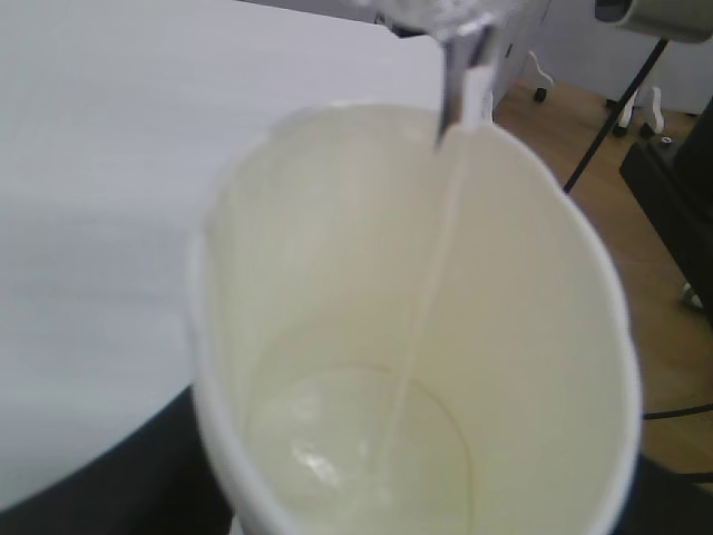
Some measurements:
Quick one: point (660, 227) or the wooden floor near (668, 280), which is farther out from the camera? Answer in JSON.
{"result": "wooden floor near (668, 280)"}
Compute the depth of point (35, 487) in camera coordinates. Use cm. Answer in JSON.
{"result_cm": 17.2}
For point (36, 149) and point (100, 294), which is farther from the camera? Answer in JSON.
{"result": "point (36, 149)"}
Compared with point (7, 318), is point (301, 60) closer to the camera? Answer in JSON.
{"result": false}
